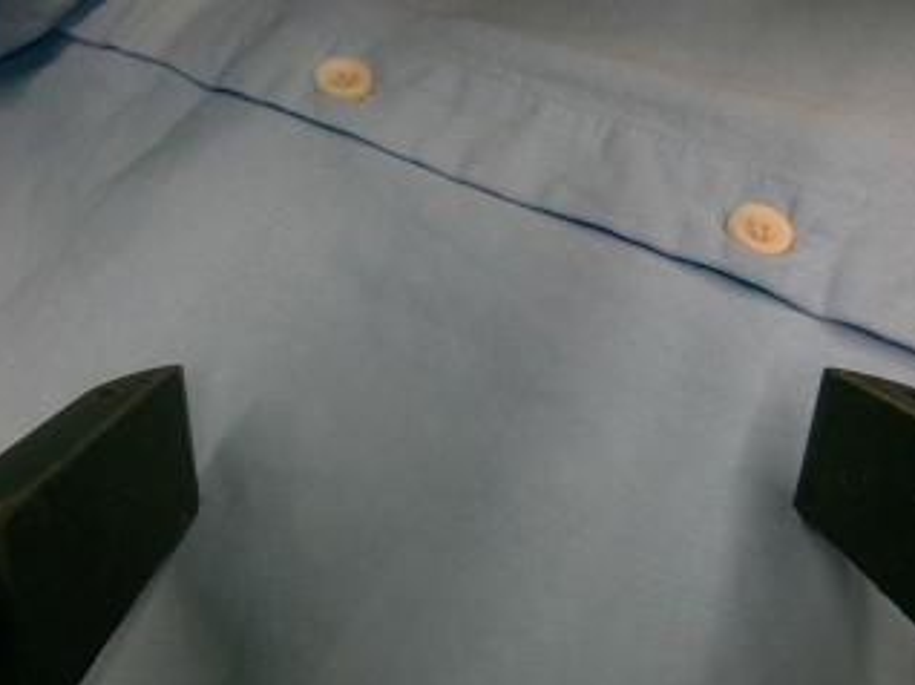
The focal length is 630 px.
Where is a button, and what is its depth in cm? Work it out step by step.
Position in the image: (755, 225)
Edge pixels: (732, 214), (791, 244)
Size in pixels = √((791 − 732)² + (244 − 214)²) = 66 px
True size ≈ 1.5 cm
Depth = focal length × true size ÷ size in pixels = 630 × 1.5 ÷ 66 = 14.3 cm
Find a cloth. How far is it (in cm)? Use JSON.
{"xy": [476, 326], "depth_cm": 12.0}
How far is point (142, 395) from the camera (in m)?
0.075
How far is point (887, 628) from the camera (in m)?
0.091
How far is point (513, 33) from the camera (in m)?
0.193
